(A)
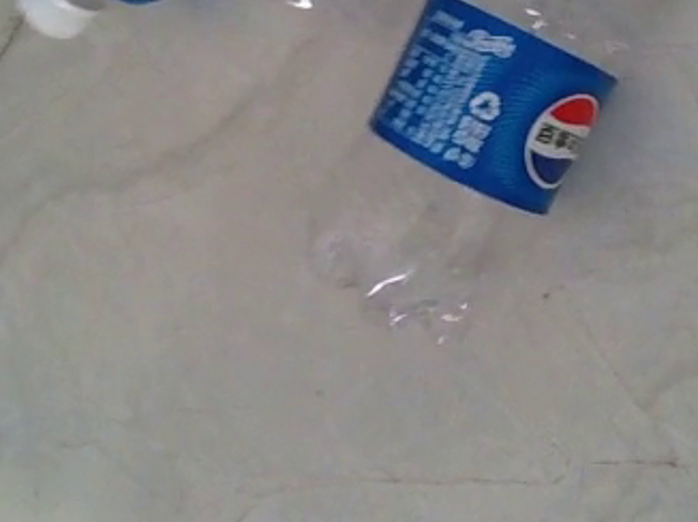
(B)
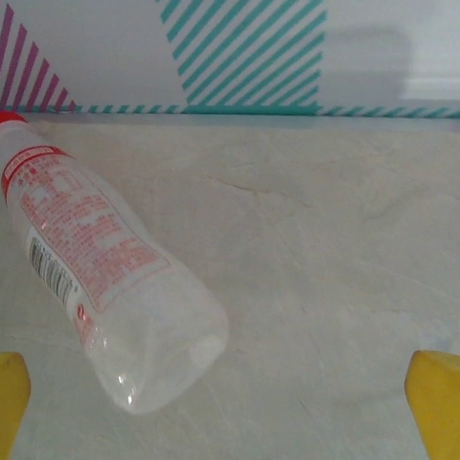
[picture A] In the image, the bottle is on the right.
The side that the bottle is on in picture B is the left.
